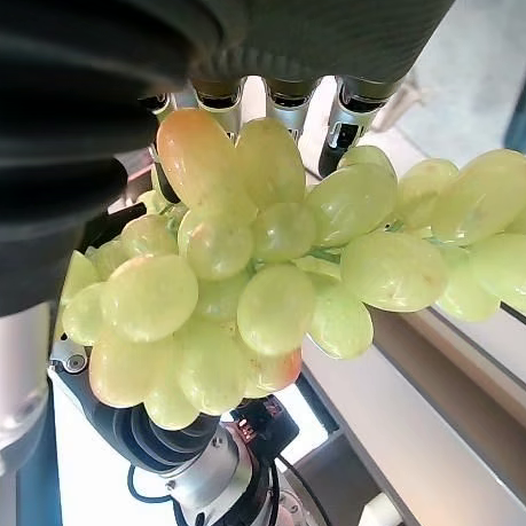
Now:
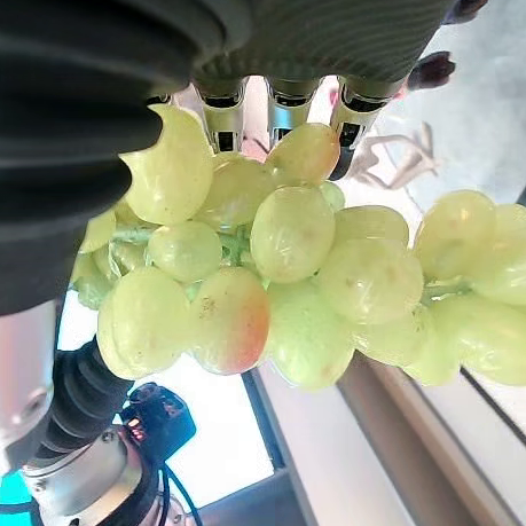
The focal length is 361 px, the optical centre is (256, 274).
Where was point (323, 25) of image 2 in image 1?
on the gripper
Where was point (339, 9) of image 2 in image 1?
on the gripper
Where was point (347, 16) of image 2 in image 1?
on the gripper
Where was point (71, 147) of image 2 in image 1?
on the gripper
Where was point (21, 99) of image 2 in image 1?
on the gripper
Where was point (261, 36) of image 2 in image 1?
on the gripper
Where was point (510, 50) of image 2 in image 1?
out of view
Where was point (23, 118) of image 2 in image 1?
on the gripper
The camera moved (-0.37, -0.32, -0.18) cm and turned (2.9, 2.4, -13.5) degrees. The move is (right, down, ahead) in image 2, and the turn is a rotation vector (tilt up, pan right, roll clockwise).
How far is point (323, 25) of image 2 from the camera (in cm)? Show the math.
In image 1: it moves with the camera, so can't triangulate
Estimated depth ~ 7.2 cm
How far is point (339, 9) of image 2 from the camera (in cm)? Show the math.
In image 1: it moves with the camera, so can't triangulate
Estimated depth ~ 6.8 cm
